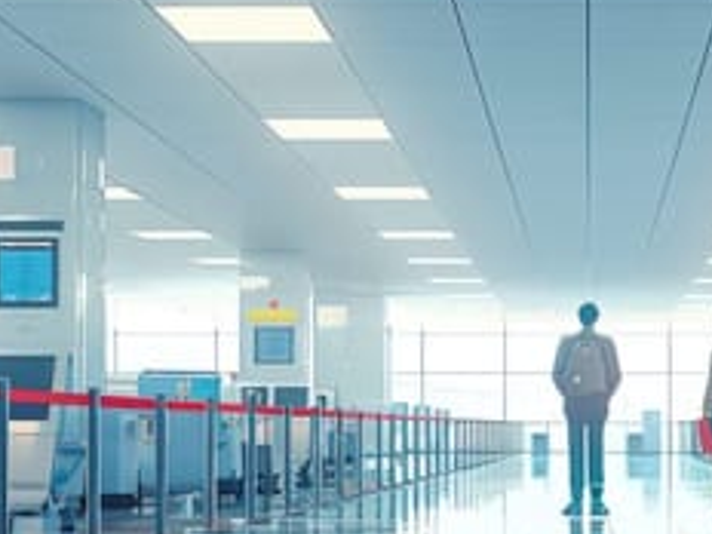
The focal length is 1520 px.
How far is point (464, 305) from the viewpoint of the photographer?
122ft

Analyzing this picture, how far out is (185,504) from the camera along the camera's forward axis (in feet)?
51.6

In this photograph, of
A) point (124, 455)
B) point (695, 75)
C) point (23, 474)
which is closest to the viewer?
point (23, 474)

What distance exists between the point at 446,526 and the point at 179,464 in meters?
4.73

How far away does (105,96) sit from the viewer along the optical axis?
13564mm

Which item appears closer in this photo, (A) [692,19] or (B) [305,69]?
(A) [692,19]

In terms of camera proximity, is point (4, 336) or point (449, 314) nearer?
point (4, 336)

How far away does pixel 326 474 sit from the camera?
880 inches

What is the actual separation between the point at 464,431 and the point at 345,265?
539 cm

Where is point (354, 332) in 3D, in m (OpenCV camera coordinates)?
(-0.02, 1.54, 35.73)

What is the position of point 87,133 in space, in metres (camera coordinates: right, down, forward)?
(-2.33, -1.17, 14.00)

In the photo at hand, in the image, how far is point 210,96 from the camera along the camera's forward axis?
13.5 m

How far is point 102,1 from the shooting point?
409 inches

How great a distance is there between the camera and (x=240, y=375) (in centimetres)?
2510

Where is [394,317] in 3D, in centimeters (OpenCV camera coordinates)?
(110, 144, 4338)

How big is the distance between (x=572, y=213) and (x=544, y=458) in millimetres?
20698

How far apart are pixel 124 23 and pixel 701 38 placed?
13.2 ft

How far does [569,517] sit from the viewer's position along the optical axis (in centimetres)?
1308

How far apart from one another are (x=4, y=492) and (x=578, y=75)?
5952 mm

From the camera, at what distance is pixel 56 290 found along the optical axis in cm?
1343

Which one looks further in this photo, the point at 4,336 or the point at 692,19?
the point at 4,336

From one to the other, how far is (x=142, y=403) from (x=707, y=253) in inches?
627

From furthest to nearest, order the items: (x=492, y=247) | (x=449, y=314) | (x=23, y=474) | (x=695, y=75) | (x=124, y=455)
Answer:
(x=449, y=314), (x=492, y=247), (x=124, y=455), (x=695, y=75), (x=23, y=474)
